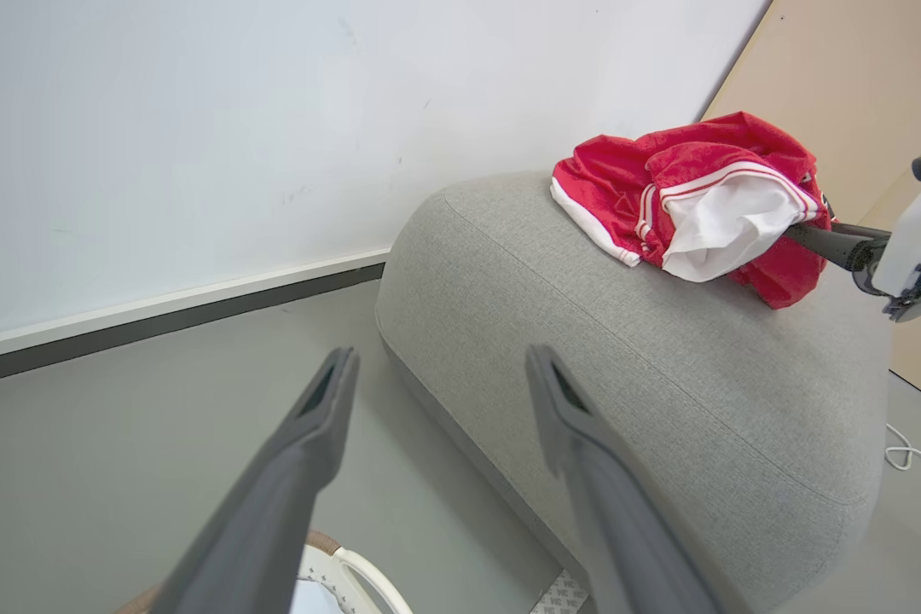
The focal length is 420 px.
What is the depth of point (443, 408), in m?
0.55
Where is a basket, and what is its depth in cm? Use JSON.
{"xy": [347, 567], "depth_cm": 35.4}
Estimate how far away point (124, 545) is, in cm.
42.7
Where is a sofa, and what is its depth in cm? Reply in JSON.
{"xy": [654, 366], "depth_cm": 36.3}
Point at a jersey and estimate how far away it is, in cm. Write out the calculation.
Location: (688, 170)
Edges: (571, 156), (826, 230)
Apparent span = √((826 - 571)² + (230 - 156)²) = 266 px
Actual span ≈ 26.9 cm
Distance = focal length × actual span / apparent span = 420 × 26.9 / 266 = 42.5 cm
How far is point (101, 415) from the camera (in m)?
0.52
